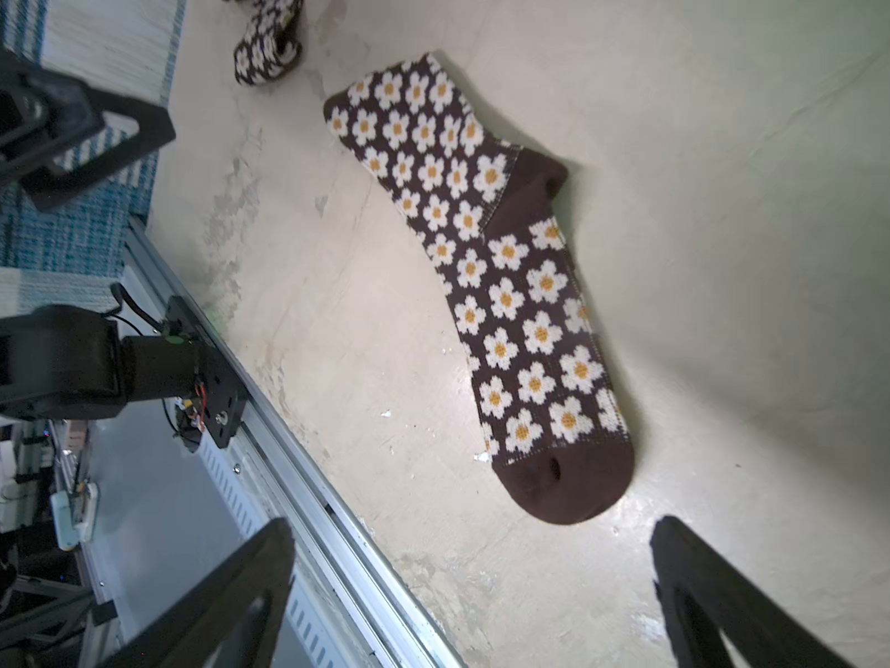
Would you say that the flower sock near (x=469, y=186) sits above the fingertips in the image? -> yes
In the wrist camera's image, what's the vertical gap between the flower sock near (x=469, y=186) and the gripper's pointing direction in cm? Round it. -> 6 up
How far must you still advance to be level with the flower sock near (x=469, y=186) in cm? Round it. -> 17
